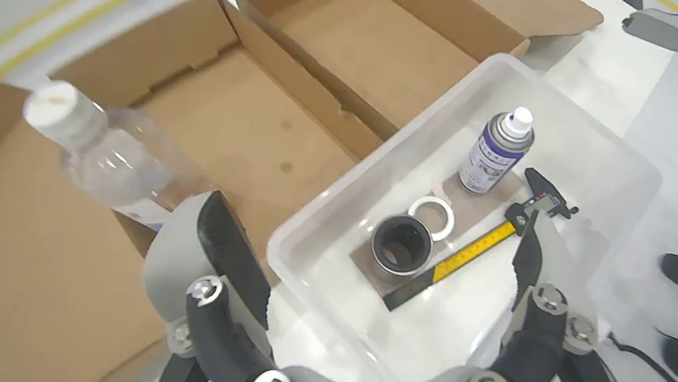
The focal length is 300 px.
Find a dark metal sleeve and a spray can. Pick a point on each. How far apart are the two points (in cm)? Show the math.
Dark metal sleeve: pixel (401, 252), depth ≈ 27.1 cm
Spray can: pixel (495, 154), depth ≈ 26.5 cm
Offset in the image plane ≈ 12.2 cm
Depth offset = 27.1 − 26.5 = 0.6 cm
Total distance = √(offset in the image plane² + depth offset²) = √(12.2² + 0.6²) = 12.2 cm
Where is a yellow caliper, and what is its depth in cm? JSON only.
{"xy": [473, 249], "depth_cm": 30.7}
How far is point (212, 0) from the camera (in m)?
0.352
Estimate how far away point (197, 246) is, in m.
0.090
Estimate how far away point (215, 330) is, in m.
0.075
